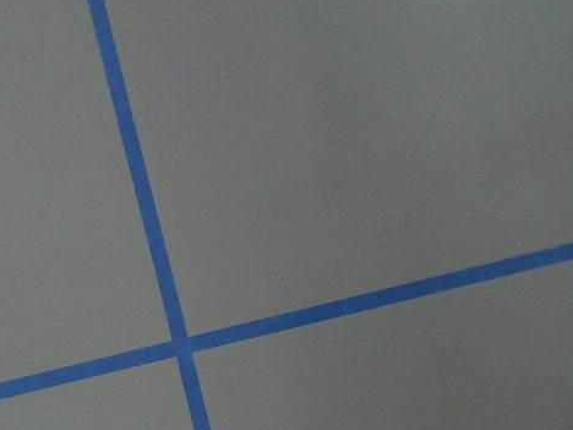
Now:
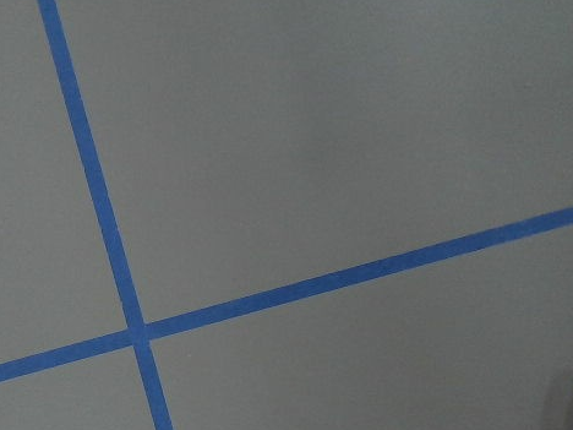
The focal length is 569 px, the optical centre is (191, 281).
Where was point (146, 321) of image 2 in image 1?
[189, 334]
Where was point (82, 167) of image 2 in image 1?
[132, 183]
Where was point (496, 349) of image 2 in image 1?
[528, 370]
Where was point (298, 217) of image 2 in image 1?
[339, 237]
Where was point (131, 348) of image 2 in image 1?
[174, 359]
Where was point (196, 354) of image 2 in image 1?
[237, 367]
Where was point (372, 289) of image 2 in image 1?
[410, 309]
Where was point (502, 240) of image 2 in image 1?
[536, 265]
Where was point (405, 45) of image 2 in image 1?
[447, 74]
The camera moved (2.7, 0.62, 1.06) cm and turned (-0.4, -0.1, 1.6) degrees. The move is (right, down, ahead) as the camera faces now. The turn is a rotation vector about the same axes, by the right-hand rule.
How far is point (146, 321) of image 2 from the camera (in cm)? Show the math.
Same point in image 1: (189, 334)
Lens distortion: small
With the camera's turn undone = (189, 334) rotated by (0.4, 0.1, -1.6) degrees = (191, 330)
Disparity in x = 191 - 146 = 45 px
Pixels from centre = 191 - 191 = 0 px
Depth = (focal length * move right - pixels from centre * move ahead) / disparity = (569 * 2.7 - 0 * 1.06) / 45 = (1536.3 - 0) / 45 = 1536.3 / 45 = 34.1 cm
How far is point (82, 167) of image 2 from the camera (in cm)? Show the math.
Same point in image 1: (132, 183)
Lens distortion: small
With the camera's turn undone = (132, 183) rotated by (0.4, 0.1, -1.6) degrees = (130, 181)
Disparity in x = 130 - 82 = 48 px
Pixels from centre = 130 - 191 = -61 px
Depth = (focal length * move right - pixels from centre * move ahead) / disparity = (569 * 2.7 - (-61) * 1.06) / 48 = (1536.3 - (-64.66)) / 48 = 1600.96 / 48 = 33.4 cm
